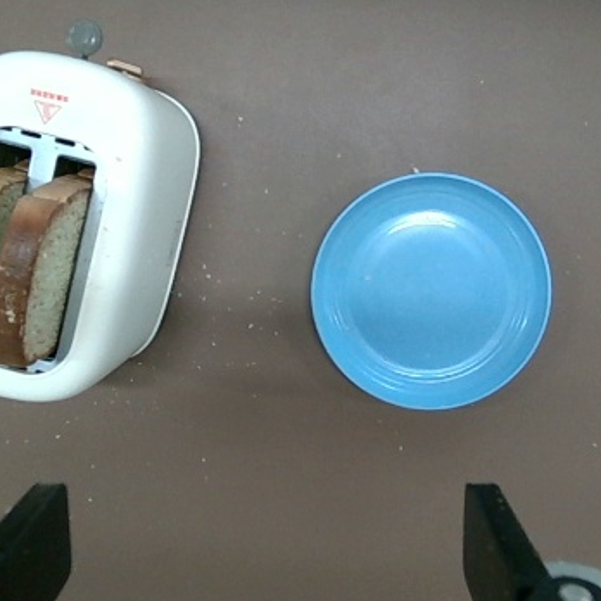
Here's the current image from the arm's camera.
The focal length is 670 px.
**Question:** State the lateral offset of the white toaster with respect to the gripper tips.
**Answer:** For the white toaster: 14.1 centimetres left.

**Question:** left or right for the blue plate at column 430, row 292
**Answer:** Confirmed: right.

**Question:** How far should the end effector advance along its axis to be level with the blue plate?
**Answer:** 40.8 centimetres forward.

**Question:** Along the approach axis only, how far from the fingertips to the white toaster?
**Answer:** About 25.8 centimetres.

